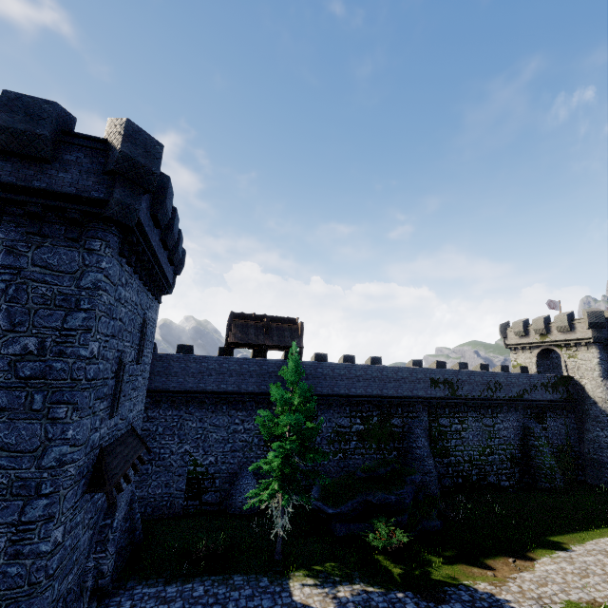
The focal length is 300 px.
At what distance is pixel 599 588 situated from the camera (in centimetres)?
1414

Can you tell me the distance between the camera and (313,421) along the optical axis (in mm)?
24375

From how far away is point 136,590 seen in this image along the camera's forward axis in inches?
513

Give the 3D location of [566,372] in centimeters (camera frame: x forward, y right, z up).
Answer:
(3344, 2889, -758)

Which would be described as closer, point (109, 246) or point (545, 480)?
point (109, 246)

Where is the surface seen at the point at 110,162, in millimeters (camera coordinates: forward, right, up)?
(9375, -5962, 4351)

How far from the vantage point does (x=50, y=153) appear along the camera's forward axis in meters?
9.03

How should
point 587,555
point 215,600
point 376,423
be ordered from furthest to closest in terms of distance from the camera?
point 376,423 → point 587,555 → point 215,600

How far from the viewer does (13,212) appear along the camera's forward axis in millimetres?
9039

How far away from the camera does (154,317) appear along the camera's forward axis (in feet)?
57.2

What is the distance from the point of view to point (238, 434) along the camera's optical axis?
22.6 meters

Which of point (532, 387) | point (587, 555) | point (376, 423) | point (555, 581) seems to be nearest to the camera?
point (555, 581)

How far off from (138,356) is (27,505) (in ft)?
23.5

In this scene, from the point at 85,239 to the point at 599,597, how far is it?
83.3 feet

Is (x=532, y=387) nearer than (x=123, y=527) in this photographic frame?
No

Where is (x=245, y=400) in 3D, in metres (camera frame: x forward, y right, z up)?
(22.91, -4.40, -7.27)

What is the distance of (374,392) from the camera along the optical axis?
25859mm

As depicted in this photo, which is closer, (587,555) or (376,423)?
(587,555)

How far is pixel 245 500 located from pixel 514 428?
1035 inches

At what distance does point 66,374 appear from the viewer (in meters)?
8.62

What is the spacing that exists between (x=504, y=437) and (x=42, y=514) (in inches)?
1365

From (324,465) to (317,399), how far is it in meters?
5.13

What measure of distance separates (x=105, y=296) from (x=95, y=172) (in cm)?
388
